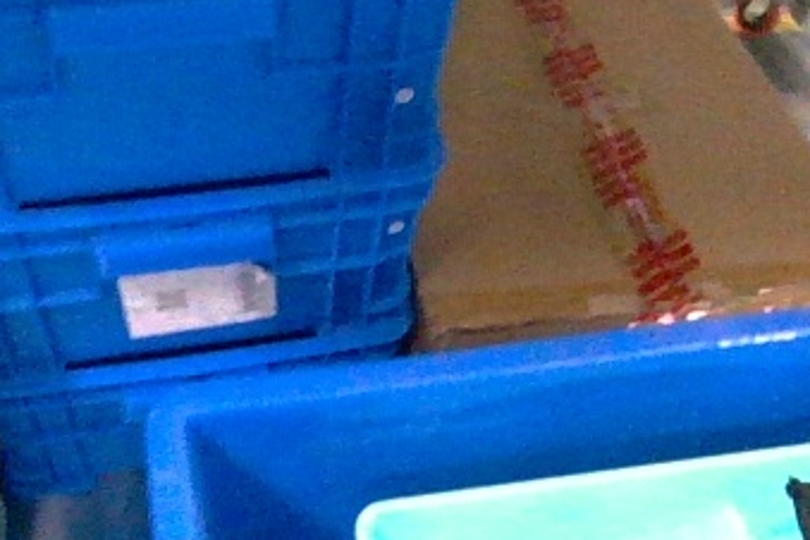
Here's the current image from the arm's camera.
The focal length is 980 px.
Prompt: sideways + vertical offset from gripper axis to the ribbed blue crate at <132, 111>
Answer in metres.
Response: Go 0.105 metres left and 0.109 metres down.

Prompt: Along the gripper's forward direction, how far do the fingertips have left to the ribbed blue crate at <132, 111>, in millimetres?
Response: Approximately 399 millimetres.

